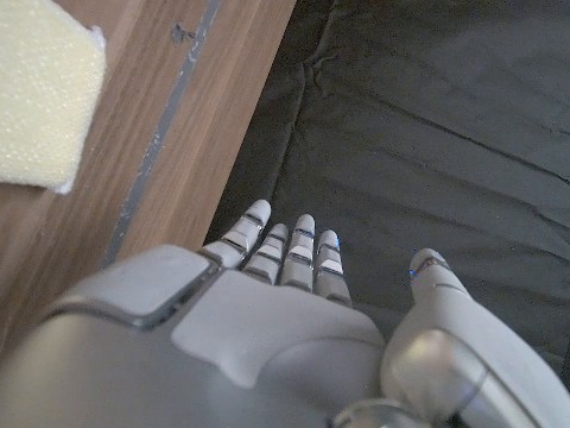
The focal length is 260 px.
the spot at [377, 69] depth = 54 centimeters
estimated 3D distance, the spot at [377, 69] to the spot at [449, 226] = 34 centimeters
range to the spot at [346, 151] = 53 centimeters
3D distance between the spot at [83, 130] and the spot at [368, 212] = 46 centimeters
